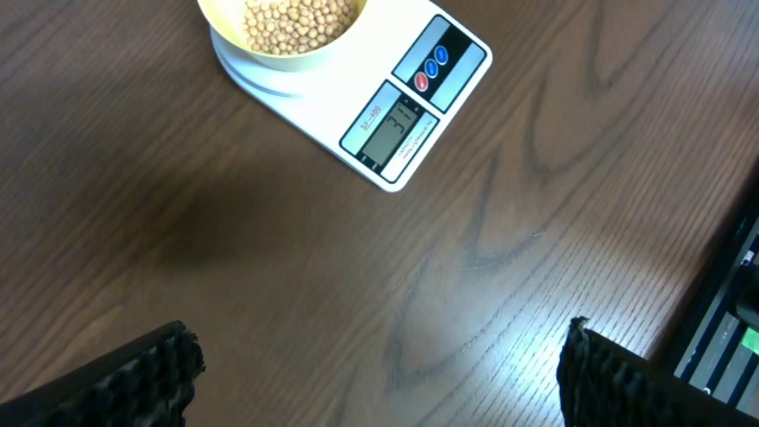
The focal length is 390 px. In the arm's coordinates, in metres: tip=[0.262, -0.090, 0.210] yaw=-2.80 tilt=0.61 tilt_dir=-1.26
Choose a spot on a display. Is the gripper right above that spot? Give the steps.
Display: at (401, 118)
Spot straight below the gripper: (376, 296)
Offset right in the image ≈ 0.019 m
Offset up in the image ≈ 0.143 m
Image right, in the arm's axes = (cos(yaw), sin(yaw)) = (cos(-2.80), sin(-2.80)) = (-0.942, -0.335)
Image up, in the arm's axes = (-sin(yaw), cos(yaw)) = (0.335, -0.942)
Move = offset right × image right + offset up × image up = 0.019 × (-0.942, -0.335) + 0.143 × (0.335, -0.942) = (0.030, -0.141) m
New position = tip + move = (0.262, -0.090) + (0.030, -0.141) = (0.292, -0.231) m
Distance to move = √(0.030² + (-0.141)²) = 0.144 m
Lined up (within 0.02 m)? 0.144 ≥ 0.02, so no
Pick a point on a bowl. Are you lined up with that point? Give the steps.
Bowl: at (314, 57)
Spot straight below the gripper: (376, 296)
Offset right in the image ≈ -0.043 m
Offset up in the image ≈ 0.162 m
Image right, in the arm's axes = (cos(yaw), sin(yaw)) = (cos(-2.80), sin(-2.80)) = (-0.942, -0.335)
Image up, in the arm's axes = (-sin(yaw), cos(yaw)) = (0.335, -0.942)
Move = offset right × image right + offset up × image up = -0.043 × (-0.942, -0.335) + 0.162 × (0.335, -0.942) = (0.095, -0.138) m
New position = tip + move = (0.262, -0.090) + (0.095, -0.138) = (0.357, -0.228) m
Distance to move = √(0.095² + (-0.138)²) = 0.168 m
Lined up (within 0.02 m)? 0.168 ≥ 0.02, so no
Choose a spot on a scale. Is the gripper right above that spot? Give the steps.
Scale: at (375, 102)
Spot straight below the gripper: (376, 296)
Offset right in the image ≈ -0.003 m
Offset up in the image ≈ 0.154 m
Image right, in the arm's axes = (cos(yaw), sin(yaw)) = (cos(-2.80), sin(-2.80)) = (-0.942, -0.335)
Image up, in the arm's axes = (-sin(yaw), cos(yaw)) = (0.335, -0.942)
Move = offset right × image right + offset up × image up = -0.003 × (-0.942, -0.335) + 0.154 × (0.335, -0.942) = (0.054, -0.144) m
New position = tip + move = (0.262, -0.090) + (0.054, -0.144) = (0.316, -0.234) m
Distance to move = √(0.054² + (-0.144)²) = 0.154 m
Lined up (within 0.02 m)? 0.154 ≥ 0.02, so no
